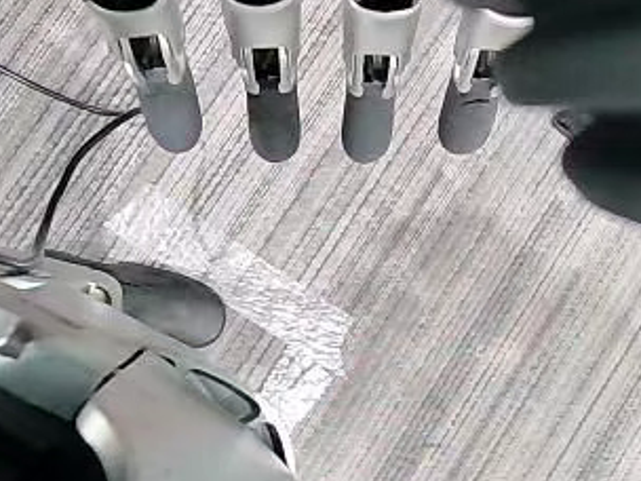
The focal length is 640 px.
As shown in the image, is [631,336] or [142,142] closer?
[142,142]

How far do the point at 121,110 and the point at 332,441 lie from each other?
0.358m

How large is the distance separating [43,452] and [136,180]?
49.3cm

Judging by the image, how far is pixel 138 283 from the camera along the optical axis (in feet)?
1.813

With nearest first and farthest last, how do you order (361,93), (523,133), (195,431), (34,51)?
(195,431)
(361,93)
(34,51)
(523,133)

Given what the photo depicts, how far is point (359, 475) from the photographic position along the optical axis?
60.2cm

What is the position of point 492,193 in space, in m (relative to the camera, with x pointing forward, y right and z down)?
(0.613, 0.167, -0.046)

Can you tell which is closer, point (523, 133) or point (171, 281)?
point (171, 281)

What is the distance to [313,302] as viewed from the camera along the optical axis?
594 mm

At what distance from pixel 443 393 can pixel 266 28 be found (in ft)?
1.721

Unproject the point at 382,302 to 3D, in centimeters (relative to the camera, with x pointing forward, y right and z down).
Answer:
(60.2, 6.0, 5.9)

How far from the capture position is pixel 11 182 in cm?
56.0

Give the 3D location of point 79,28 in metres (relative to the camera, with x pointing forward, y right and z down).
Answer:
(0.566, -0.209, -0.184)

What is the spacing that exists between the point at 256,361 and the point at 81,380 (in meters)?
0.473

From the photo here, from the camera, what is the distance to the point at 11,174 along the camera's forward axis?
56.0 cm

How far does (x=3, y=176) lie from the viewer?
559 millimetres

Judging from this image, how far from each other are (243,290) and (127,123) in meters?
0.180

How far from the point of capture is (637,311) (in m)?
0.636

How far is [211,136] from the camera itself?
0.582 m

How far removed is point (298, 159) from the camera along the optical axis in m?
0.591

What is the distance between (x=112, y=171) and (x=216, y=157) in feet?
0.298

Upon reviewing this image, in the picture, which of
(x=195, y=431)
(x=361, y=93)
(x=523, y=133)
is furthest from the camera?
(x=523, y=133)
